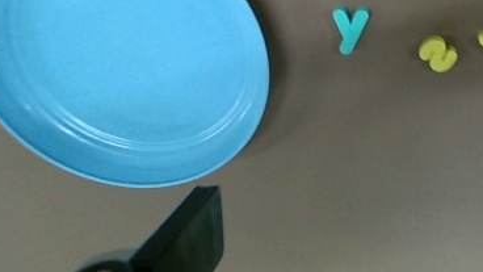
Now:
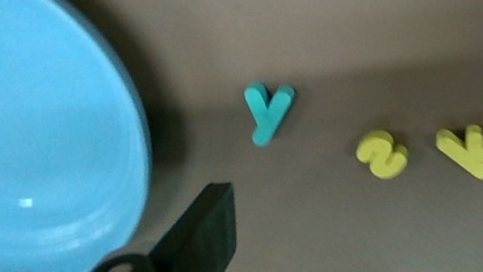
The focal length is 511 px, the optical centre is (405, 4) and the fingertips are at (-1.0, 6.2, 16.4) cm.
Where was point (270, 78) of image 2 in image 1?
[350, 1]
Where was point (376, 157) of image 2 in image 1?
[433, 55]
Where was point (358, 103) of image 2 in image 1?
[417, 14]
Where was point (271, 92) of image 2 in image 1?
[351, 12]
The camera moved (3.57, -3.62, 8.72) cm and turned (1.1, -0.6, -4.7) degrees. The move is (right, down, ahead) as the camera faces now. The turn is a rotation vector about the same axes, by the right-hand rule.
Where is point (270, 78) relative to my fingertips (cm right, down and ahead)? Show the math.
Same point in image 1: (350, 1)
Lens distortion: small
Without the rotation = (350, 1) rotated by (-1.1, 0.6, 4.7) degrees = (355, 7)
Shift in x = 355 - 270 = 85 px
Pixels from centre = 355 - 405 = -50 px
Depth = (focal length * move right - pixels from centre * move ahead) / shift = (511 * 3.57 - (-50) * 8.72) / 85 = (1824.27 - (-436)) / 85 = 2260.27 / 85 = 26.6 cm
Right of the camera = (x - centre x) * depth / focal length = (270 - 405) * 26.6 / 511 = -7.0 cm
Down from the camera = (y - centre y) * depth / focal length = (78 - 4) * 26.6 / 511 = 3.9 cm
Offset = (right, down, depth) - fingertips = (-7.0, 3.9, 26.6) - (-1.0, 6.2, 16.4) = (-6.0, -2.3, 10.2) cm
Between the fingers? no
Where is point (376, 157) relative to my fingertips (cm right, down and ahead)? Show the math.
Same point in image 1: (433, 55)
Lens distortion: small
Without the rotation = (433, 55) rotated by (-1.1, 0.6, 4.7) degrees = (434, 67)
Shift in y = 67 - 157 = -90 px
Pixels from centre = 67 - 4 = 63 px
Depth = (focal length * move down - pixels from centre * move ahead) / shift = (511 * (-3.62) - 63 * 8.72) / (-90) = (-1849.82 - 549.36) / (-90) = -2399.18 / (-90) = 26.7 cm
Right of the camera = (x - centre x) * depth / focal length = (376 - 405) * 26.7 / 511 = -1.5 cm
Down from the camera = (y - centre y) * depth / focal length = (157 - 4) * 26.7 / 511 = 8.0 cm
Offset = (right, down, depth) - fingertips = (-1.5, 8.0, 26.7) - (-1.0, 6.2, 16.4) = (-0.5, 1.8, 10.3) cm
Between the fingers? no
